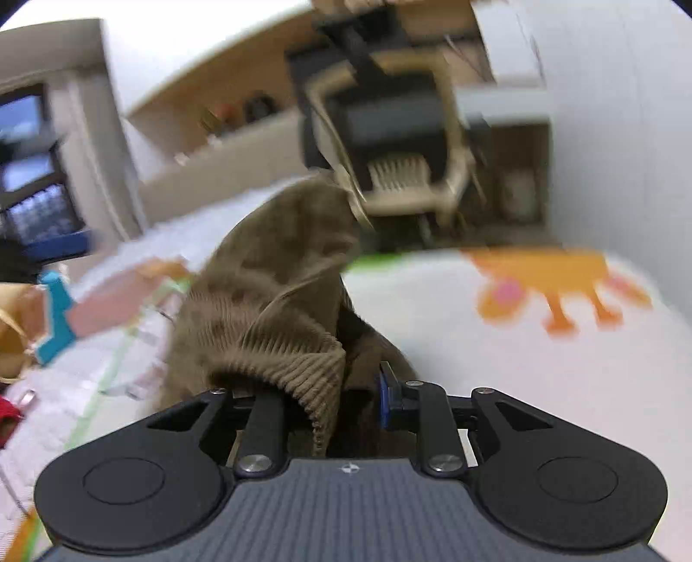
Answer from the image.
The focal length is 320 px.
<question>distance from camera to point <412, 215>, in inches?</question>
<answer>40.4 in.</answer>
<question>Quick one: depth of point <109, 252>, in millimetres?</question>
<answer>2098 mm.</answer>
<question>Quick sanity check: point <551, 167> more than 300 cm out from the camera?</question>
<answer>No.</answer>
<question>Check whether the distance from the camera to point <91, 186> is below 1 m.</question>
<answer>No.</answer>
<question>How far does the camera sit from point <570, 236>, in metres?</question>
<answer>1.122 m.</answer>
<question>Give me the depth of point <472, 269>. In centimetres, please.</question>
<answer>31.0 cm.</answer>
